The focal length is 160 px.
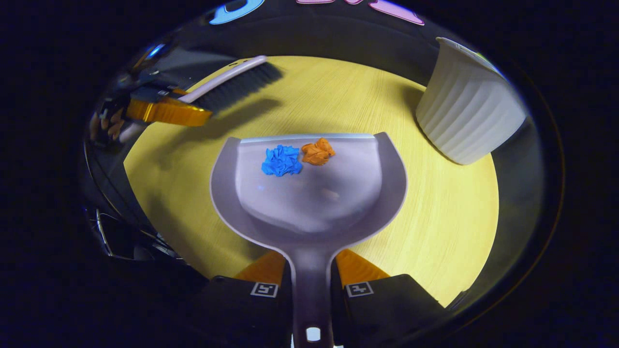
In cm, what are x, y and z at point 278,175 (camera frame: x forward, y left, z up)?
(15.9, 3.3, 0.3)

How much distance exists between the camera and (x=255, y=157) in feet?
0.557

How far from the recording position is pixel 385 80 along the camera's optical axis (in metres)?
0.266

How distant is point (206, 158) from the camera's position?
195mm

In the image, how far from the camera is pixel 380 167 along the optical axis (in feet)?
0.505

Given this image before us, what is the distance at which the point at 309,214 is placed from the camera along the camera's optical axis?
0.145m

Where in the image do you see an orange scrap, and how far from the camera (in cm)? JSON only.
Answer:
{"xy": [317, 151], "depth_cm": 16.1}

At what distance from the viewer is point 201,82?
32.4 centimetres

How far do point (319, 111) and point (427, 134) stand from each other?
17.5cm

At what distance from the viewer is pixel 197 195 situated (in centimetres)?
17.3

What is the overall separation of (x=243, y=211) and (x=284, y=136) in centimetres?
10.4

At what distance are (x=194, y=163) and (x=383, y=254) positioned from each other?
0.295 meters

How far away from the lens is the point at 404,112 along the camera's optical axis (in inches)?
8.54

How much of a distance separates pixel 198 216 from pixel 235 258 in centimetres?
8.1

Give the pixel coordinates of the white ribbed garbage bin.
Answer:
(467,113)

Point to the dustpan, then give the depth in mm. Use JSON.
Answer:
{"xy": [310, 188], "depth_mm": 155}

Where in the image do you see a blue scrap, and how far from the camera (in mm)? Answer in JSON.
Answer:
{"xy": [282, 160], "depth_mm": 164}

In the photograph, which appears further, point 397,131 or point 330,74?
point 330,74

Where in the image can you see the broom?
[237, 84]

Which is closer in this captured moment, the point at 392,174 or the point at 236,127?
the point at 392,174

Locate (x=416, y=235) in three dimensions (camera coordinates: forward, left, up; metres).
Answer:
(0.137, -0.123, -0.075)
